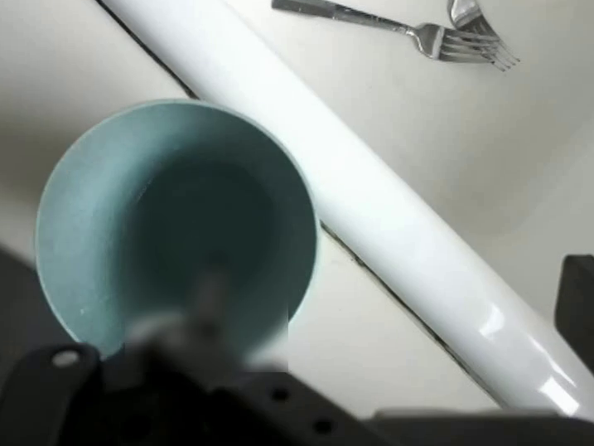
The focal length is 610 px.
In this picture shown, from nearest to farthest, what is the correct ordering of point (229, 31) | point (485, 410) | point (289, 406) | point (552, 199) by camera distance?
point (289, 406), point (229, 31), point (485, 410), point (552, 199)

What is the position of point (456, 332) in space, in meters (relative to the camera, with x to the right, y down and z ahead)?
(0.083, 0.057, 0.319)

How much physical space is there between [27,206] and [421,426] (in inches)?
10.54

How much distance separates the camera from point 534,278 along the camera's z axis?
1.551 feet

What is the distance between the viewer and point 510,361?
1.056ft

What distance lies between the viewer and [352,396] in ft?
1.061

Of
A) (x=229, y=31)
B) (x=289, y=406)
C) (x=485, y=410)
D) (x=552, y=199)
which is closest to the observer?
(x=289, y=406)

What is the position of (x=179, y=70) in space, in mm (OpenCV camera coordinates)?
(-60, -77, 306)

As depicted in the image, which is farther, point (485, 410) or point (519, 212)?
point (519, 212)

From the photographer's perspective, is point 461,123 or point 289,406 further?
point 461,123

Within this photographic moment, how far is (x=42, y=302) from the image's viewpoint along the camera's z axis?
0.291m

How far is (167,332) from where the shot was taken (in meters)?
0.115

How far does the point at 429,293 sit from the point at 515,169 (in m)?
0.231

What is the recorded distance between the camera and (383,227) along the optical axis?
1.025 feet

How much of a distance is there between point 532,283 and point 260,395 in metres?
0.423

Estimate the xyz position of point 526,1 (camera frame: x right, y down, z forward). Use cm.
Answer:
(19.4, -18.8, 51.6)

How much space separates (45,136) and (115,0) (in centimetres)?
7.8

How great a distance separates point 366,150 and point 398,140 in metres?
0.192

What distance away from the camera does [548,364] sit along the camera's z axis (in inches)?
12.74

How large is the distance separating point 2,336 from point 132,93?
0.135m

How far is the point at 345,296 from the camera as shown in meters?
0.321

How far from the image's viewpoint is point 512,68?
509 millimetres

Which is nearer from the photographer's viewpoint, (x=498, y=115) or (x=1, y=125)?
(x=1, y=125)
